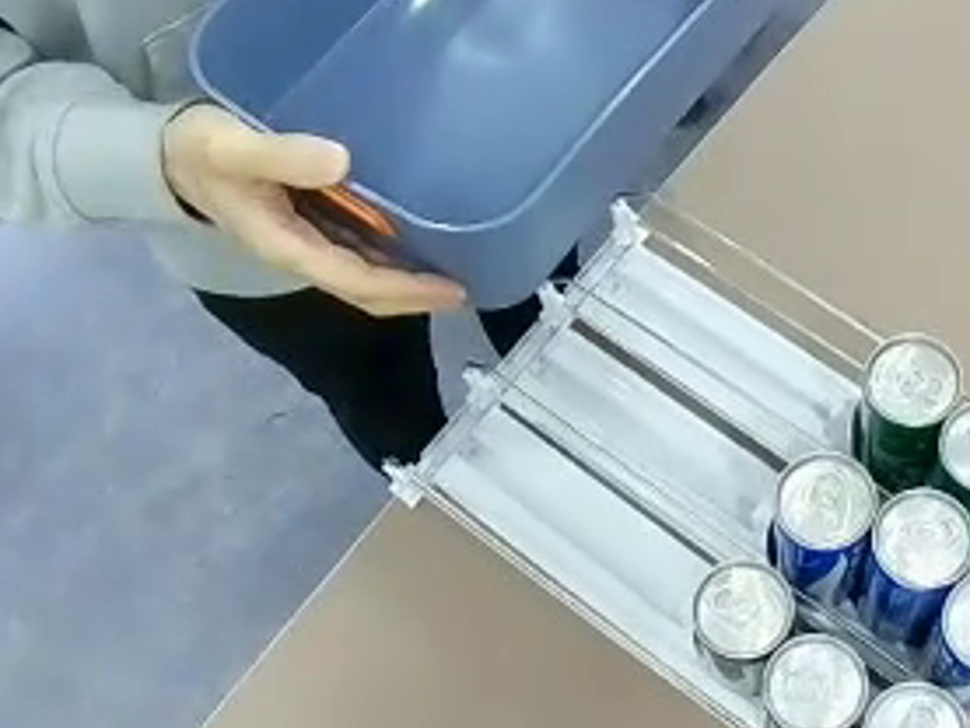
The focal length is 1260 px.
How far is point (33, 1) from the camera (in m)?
0.569
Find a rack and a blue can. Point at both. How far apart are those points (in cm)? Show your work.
Rack: at (618, 449), depth ≈ 78.8 cm
Blue can: at (922, 537), depth ≈ 60.7 cm
Difference across the image ≈ 15.7 cm
Depth difference = 78.8 - 60.7 = 18.1 cm
Distance = √(difference across the image² + depth difference²) = √(15.7² + 18.1²) = 24.0 cm
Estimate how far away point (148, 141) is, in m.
0.549
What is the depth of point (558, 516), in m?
0.776
